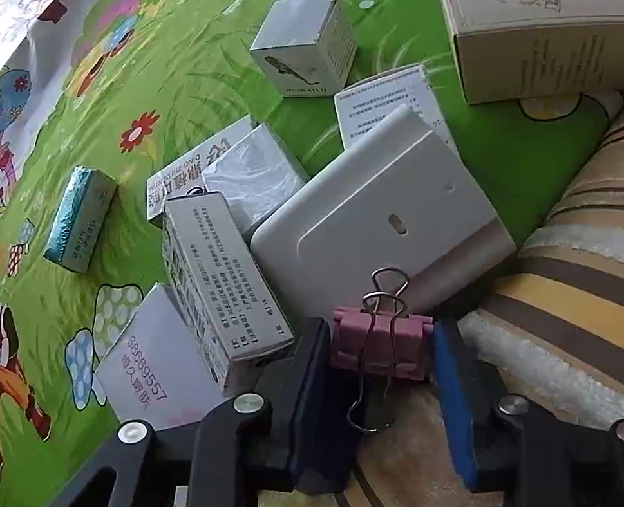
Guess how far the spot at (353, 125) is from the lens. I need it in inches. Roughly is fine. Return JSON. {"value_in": 6}
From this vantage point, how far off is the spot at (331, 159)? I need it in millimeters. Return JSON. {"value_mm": 195}
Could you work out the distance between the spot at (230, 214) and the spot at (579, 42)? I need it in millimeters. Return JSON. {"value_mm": 161}
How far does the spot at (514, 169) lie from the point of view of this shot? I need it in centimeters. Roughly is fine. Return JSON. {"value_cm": 16}
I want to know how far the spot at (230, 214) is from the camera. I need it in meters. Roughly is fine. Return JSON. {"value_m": 0.16}
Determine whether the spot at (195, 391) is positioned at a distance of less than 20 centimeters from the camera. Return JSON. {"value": true}
